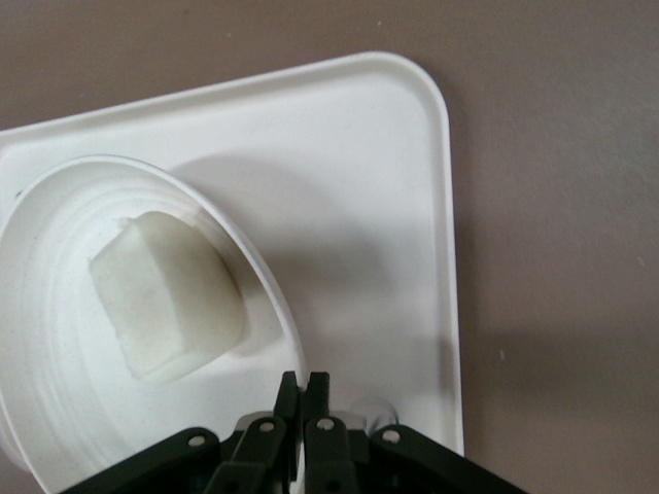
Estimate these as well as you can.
the bun - width (mm) ... 57
distance from the bun at (166, 305) to the tray at (359, 175) (mm) ... 104
